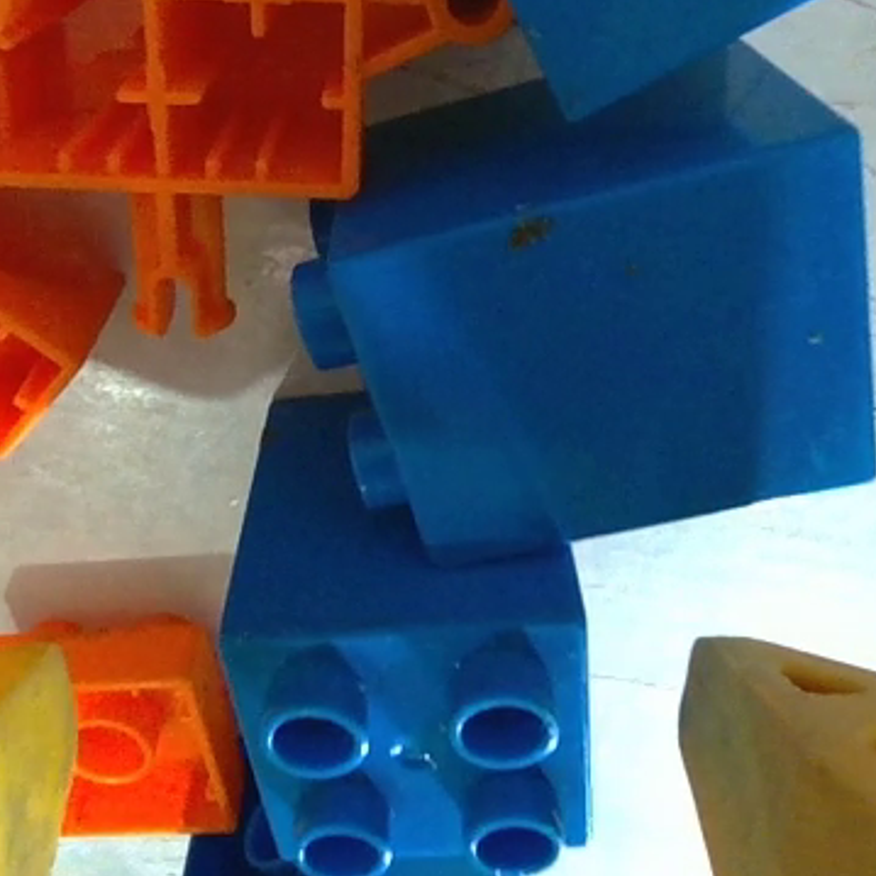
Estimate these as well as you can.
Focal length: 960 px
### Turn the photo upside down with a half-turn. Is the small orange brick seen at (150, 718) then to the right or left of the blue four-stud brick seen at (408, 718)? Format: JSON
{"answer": "right"}

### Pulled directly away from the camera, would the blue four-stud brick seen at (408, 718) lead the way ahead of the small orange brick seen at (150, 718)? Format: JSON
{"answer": "no"}

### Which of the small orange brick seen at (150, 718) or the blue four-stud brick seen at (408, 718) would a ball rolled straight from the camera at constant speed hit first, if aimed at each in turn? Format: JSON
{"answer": "the blue four-stud brick"}

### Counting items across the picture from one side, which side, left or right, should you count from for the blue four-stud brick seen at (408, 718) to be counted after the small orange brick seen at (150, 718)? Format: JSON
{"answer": "left"}

